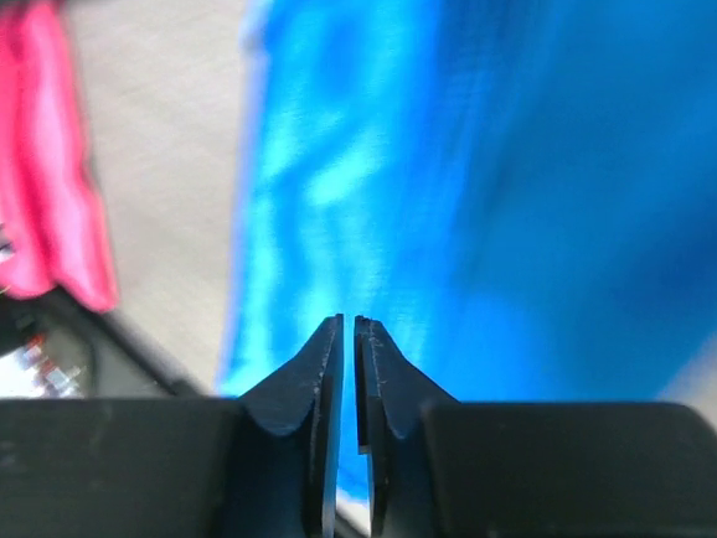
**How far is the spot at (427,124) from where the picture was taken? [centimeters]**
14.8

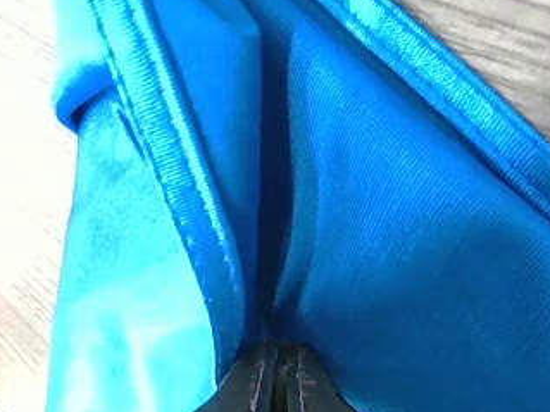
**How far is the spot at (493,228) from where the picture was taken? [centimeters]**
10.0

